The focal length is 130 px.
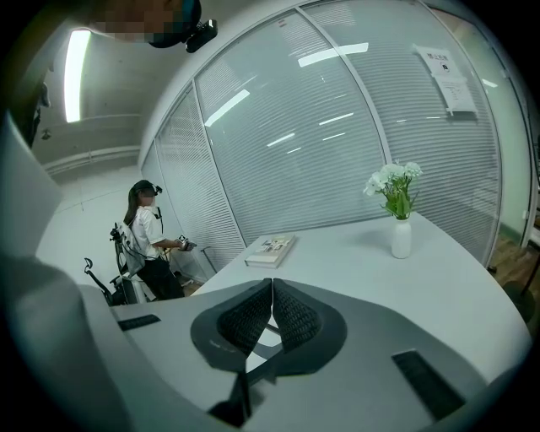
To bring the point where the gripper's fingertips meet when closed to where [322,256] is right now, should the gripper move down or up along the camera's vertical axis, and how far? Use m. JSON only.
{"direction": "down", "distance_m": 0.110}

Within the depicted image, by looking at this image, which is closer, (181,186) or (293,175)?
(293,175)

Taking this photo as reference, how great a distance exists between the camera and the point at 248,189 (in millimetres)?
875

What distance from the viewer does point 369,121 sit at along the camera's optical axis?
1.507 feet

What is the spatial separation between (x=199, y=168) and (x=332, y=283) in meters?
1.249

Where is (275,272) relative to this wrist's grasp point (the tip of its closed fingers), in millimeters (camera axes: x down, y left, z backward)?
(169, -18, -364)

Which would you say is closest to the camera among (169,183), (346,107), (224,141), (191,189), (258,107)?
(346,107)

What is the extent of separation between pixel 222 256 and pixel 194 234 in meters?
0.472

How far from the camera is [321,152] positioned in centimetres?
61.4

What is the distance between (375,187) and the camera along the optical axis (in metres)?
0.284

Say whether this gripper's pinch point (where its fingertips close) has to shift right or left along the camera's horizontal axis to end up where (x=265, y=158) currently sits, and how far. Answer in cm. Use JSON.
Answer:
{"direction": "left", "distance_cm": 3.8}

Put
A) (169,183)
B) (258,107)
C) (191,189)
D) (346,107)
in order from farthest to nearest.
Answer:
1. (169,183)
2. (191,189)
3. (258,107)
4. (346,107)

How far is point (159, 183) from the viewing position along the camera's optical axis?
147.6 centimetres

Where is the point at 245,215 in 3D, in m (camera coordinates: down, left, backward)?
(0.004, 0.211, -0.963)

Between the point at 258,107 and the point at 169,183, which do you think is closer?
the point at 258,107

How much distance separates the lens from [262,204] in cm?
86.6

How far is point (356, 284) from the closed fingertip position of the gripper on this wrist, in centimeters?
32.6

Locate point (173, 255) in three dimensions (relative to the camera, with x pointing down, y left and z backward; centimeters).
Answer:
(77.9, 192.0, -204.6)

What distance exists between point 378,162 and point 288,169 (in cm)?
49.0

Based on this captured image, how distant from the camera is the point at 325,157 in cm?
61.5

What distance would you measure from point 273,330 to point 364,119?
0.910 metres

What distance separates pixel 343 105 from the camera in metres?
0.483

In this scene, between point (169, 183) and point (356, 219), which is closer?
point (356, 219)

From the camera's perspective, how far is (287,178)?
73.8 centimetres

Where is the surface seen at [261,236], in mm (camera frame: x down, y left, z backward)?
(157, 83, -913)

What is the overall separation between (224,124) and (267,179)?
0.549 meters

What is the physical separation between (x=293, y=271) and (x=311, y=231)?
13.04 inches
